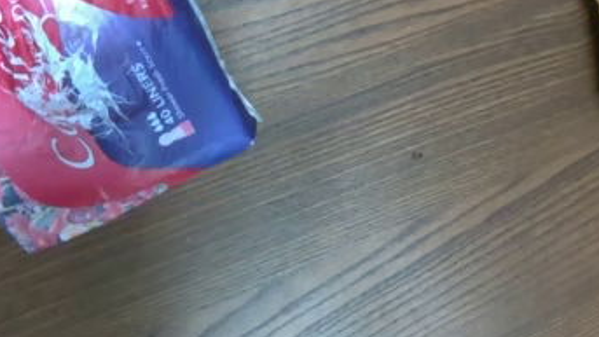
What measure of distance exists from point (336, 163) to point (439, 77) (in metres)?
0.08

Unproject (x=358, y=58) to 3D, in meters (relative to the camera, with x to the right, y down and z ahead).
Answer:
(0.035, -0.063, 0.327)

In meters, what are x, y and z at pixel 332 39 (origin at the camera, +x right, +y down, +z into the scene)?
(0.019, -0.073, 0.323)

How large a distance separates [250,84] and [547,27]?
18.6cm

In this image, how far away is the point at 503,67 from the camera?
13.49 inches

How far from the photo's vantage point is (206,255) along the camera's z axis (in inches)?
13.39

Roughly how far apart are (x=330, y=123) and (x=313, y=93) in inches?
0.79

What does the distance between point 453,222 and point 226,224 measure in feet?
0.47

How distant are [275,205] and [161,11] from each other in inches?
5.22

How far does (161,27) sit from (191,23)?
1.5cm

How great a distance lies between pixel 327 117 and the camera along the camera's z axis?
33.2 cm

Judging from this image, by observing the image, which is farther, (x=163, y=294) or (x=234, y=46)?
(x=163, y=294)

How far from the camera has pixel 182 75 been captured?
0.26 metres

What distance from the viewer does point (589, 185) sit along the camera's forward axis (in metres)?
0.37

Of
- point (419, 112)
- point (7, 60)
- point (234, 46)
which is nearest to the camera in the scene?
point (7, 60)

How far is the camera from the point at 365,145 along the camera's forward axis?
1.115 feet

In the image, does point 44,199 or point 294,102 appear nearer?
point 44,199

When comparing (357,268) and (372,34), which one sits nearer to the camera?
(372,34)

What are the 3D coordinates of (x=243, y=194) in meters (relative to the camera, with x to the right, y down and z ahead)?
(-0.032, 0.015, 0.335)

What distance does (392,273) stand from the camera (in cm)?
36.2

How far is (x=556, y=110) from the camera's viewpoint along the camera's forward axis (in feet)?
1.17

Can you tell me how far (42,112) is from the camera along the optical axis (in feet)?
0.83

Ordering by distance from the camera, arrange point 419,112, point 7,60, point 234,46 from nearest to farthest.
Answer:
point 7,60 → point 234,46 → point 419,112
